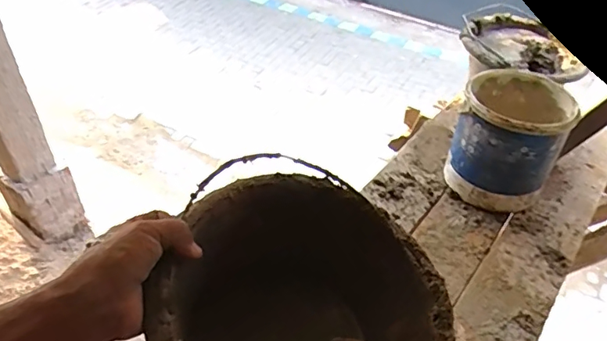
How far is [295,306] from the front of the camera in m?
0.498

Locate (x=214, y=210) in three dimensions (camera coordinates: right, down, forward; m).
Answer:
(-0.076, 0.035, 0.427)

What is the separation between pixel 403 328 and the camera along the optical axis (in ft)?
1.517

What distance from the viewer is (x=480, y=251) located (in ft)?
2.693

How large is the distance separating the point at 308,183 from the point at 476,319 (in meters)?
0.407

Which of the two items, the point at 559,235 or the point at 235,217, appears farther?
the point at 559,235

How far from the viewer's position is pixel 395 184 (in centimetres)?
91.0

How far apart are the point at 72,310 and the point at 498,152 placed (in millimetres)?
685

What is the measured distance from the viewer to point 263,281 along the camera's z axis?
49.3 cm

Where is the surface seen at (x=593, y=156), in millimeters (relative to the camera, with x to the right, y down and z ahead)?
(593, -28, 1014)

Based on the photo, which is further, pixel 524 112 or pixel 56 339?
pixel 524 112

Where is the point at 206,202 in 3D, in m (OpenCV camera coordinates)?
(-0.083, 0.027, 0.422)

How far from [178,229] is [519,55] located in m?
0.896

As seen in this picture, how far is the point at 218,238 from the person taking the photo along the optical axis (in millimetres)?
463

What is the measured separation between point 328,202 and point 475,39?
27.43 inches

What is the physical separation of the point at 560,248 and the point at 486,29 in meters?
0.521

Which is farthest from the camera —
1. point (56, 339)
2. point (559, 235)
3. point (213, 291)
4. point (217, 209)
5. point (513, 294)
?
point (559, 235)

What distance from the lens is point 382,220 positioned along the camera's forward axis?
472 mm

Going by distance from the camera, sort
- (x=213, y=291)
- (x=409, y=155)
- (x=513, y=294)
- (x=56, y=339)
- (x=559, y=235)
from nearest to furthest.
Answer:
(x=56, y=339) < (x=213, y=291) < (x=513, y=294) < (x=559, y=235) < (x=409, y=155)

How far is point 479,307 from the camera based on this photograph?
0.743 m

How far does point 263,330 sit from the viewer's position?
49.6 cm

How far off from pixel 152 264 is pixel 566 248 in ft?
2.400

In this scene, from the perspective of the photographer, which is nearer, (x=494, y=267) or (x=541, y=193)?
(x=494, y=267)
